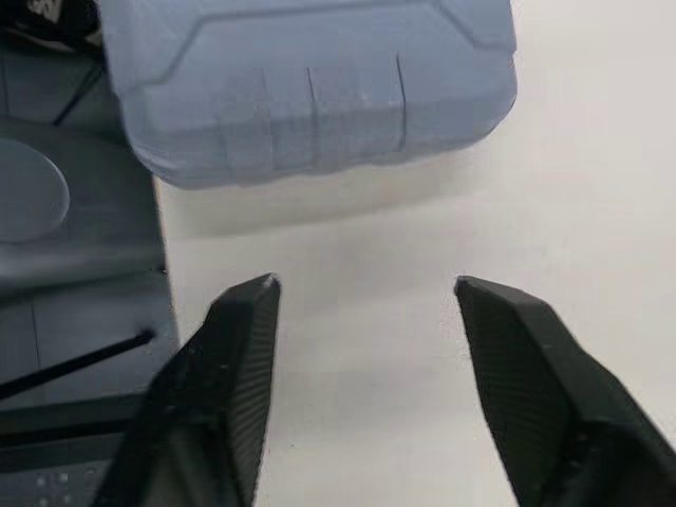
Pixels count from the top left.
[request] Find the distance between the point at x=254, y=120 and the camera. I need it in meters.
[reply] 0.113 m.
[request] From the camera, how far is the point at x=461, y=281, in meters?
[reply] 0.104 m.
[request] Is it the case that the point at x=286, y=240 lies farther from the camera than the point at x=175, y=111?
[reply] Yes.
